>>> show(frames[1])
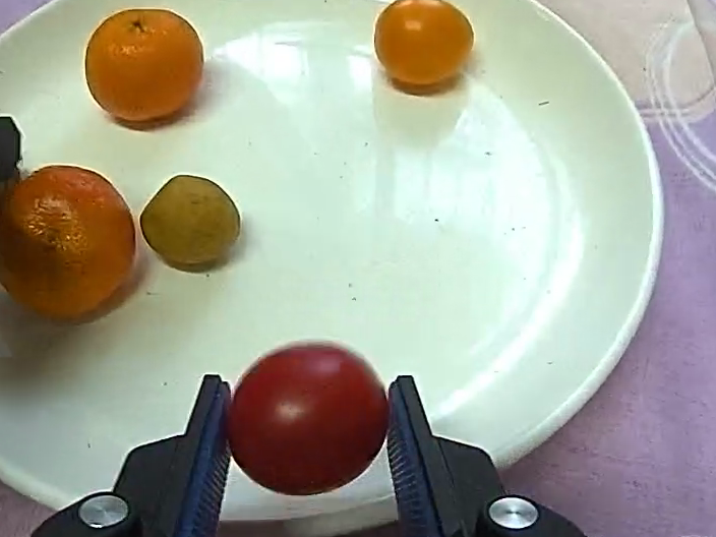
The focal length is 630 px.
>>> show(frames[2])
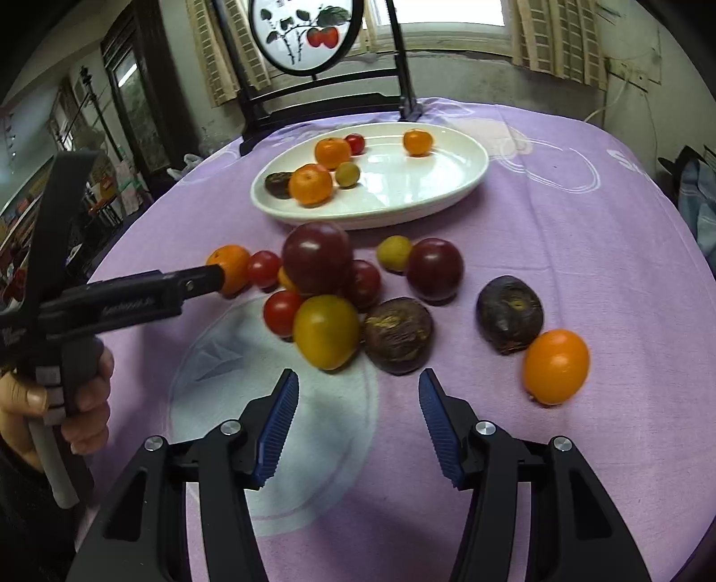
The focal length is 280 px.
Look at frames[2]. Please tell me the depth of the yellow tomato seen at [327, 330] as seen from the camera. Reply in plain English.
Roughly 14.1 centimetres from the viewpoint.
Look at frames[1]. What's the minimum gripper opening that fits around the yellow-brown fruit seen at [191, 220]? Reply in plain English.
It measures about 2.9 centimetres.
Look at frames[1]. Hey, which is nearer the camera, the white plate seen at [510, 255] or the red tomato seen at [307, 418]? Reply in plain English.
It's the red tomato.
